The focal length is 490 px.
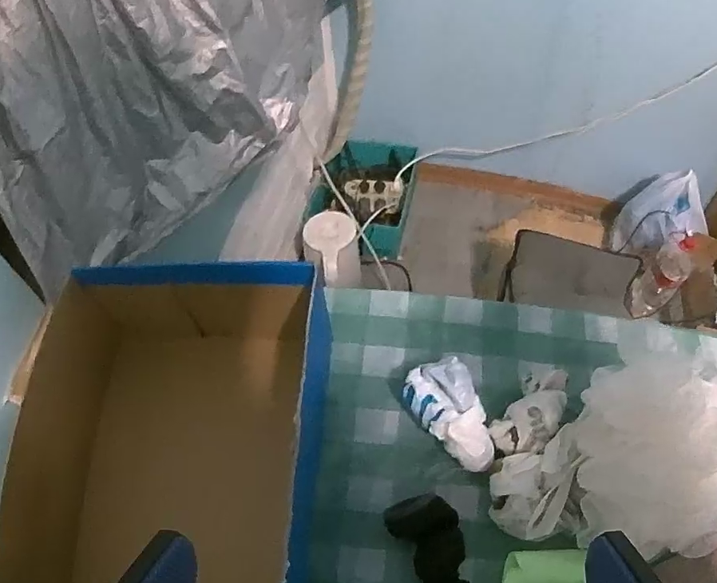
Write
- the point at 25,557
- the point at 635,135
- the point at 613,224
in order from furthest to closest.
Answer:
the point at 613,224, the point at 635,135, the point at 25,557

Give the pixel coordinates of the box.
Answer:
[312,432]

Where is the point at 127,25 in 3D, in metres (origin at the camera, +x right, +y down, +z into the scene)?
(-0.240, -0.292, 0.419)

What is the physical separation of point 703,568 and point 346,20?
51.27 inches

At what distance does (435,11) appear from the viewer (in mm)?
1065

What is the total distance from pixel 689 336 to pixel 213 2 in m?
0.645

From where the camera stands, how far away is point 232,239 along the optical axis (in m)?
0.922

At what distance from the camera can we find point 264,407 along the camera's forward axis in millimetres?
404

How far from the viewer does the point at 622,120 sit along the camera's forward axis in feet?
3.817

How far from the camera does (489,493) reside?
351mm

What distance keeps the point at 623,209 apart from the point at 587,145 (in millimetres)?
216

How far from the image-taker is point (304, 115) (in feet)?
3.894

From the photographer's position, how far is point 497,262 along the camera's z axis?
135.5 centimetres

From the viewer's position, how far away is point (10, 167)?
0.346m

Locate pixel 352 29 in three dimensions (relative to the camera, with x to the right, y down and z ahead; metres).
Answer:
(-0.025, -0.691, 1.145)

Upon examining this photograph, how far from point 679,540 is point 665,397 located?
0.109m

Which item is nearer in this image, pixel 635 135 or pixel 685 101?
pixel 685 101

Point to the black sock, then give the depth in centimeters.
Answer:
(436, 560), 30.5 centimeters

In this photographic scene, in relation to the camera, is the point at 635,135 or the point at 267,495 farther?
the point at 635,135
